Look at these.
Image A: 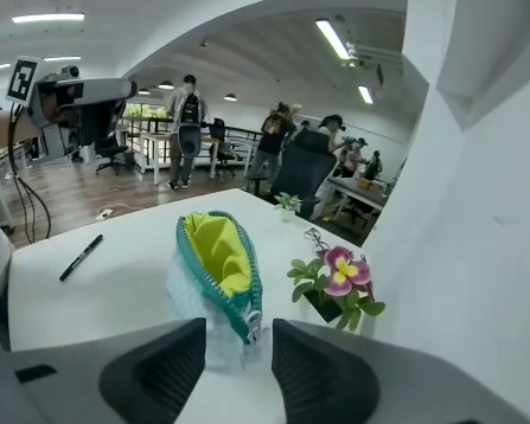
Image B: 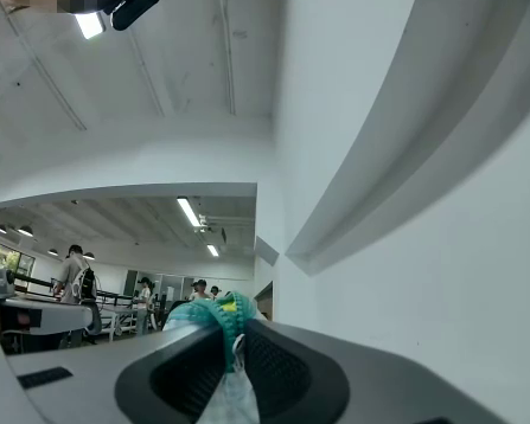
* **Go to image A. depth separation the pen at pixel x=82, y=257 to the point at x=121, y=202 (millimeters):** 1582
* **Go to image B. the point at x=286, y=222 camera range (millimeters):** 1138
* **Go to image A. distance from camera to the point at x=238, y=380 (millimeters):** 168
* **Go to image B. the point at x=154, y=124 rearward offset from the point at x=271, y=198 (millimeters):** 557
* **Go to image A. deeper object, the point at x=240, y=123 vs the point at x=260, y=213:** point at x=240, y=123
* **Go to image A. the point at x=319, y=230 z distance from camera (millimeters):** 607
